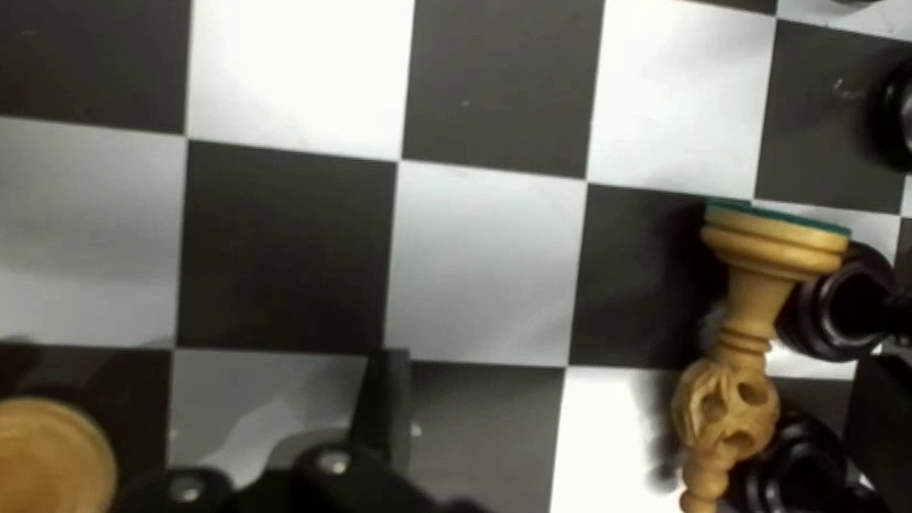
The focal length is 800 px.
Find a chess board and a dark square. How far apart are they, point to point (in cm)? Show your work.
Chess board: pixel (261, 136), depth ≈ 15.1 cm
Dark square: pixel (505, 46), depth ≈ 16.0 cm
Gap across the image ≈ 5.0 cm
Depth gap = 16.0 − 15.1 = 0.9 cm
Straight-line distance = √(gap across the image² + depth gap²) = √(5.0² + 0.9²) = 5.1 cm
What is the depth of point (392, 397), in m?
0.133
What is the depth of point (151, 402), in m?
0.152
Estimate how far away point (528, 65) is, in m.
0.162
